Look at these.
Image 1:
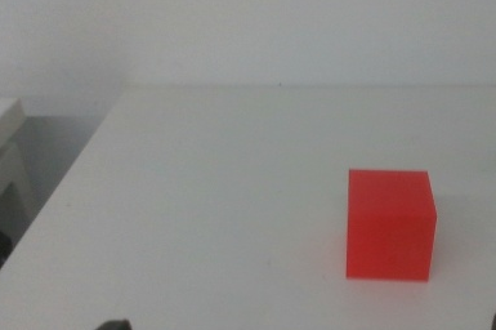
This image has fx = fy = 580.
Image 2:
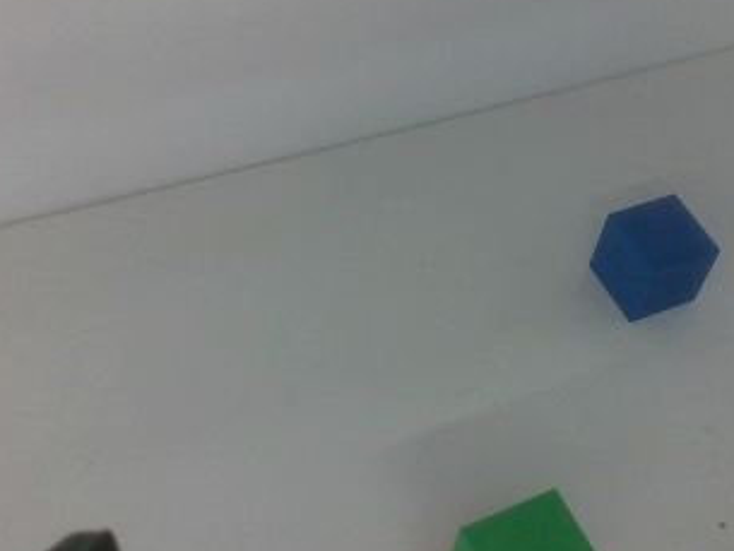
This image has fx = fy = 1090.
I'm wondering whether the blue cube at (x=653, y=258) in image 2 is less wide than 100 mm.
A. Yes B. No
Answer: A
